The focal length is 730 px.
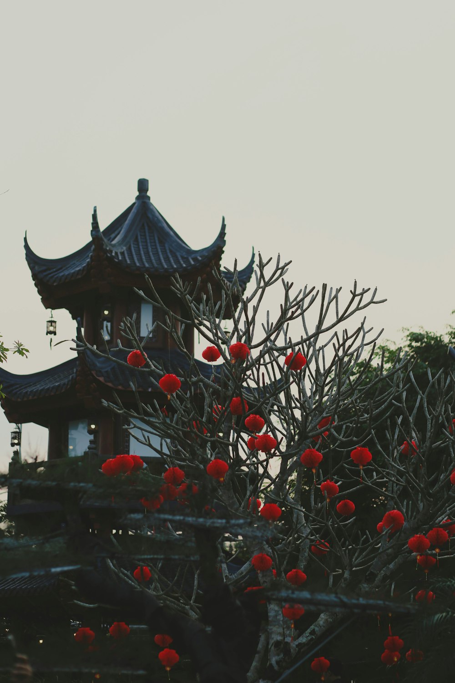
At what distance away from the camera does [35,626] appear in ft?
39.3

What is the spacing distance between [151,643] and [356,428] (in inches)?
102

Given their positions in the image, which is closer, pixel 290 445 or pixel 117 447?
pixel 290 445

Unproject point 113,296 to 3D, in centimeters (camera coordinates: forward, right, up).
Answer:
(1664, -258, 103)

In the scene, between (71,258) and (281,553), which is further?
(71,258)

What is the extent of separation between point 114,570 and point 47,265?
11.2m

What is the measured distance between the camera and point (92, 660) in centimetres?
285

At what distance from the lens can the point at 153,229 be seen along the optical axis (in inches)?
718

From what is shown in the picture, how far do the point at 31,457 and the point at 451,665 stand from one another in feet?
11.6

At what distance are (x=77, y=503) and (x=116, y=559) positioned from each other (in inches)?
12.3

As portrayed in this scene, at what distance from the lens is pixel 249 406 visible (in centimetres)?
741

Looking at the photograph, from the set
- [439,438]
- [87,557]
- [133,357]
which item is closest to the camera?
[87,557]

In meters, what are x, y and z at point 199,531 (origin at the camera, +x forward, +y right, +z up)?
(3.27, -0.12, -0.85)

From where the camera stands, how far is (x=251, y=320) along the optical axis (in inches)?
276

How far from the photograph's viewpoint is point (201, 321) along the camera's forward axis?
7.34 meters

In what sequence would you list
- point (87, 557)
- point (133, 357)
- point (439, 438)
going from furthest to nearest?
point (439, 438), point (133, 357), point (87, 557)

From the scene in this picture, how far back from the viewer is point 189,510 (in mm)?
3383

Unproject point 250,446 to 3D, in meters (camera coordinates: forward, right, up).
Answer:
(7.06, 0.23, -1.02)

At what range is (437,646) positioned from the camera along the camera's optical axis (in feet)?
17.3

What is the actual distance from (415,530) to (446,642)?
1.56 meters

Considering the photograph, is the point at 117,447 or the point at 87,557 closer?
the point at 87,557

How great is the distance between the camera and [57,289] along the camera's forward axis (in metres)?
17.1

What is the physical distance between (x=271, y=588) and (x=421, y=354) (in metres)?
16.2
